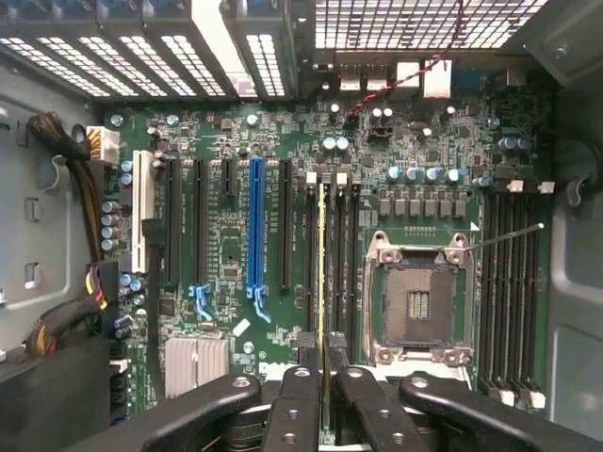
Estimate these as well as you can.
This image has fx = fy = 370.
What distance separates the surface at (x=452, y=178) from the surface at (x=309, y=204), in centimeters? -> ~10.1cm
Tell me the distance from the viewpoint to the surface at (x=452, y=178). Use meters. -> ~0.256m
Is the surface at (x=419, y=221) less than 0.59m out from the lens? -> Yes
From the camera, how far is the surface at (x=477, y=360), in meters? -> ~0.265m
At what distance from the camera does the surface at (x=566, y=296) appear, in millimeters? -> ~247mm
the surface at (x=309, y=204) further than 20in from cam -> No
